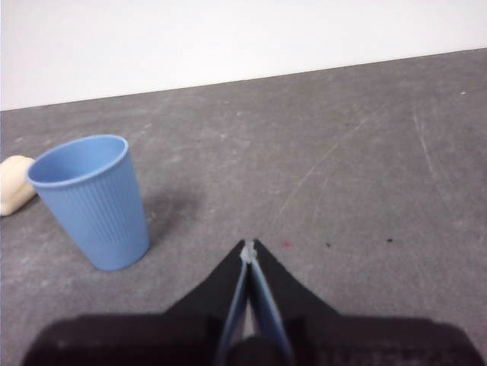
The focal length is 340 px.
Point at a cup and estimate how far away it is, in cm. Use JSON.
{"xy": [93, 200], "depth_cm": 26.8}
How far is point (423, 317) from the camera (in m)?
0.236
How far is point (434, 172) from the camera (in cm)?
36.4
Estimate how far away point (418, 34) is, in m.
0.659
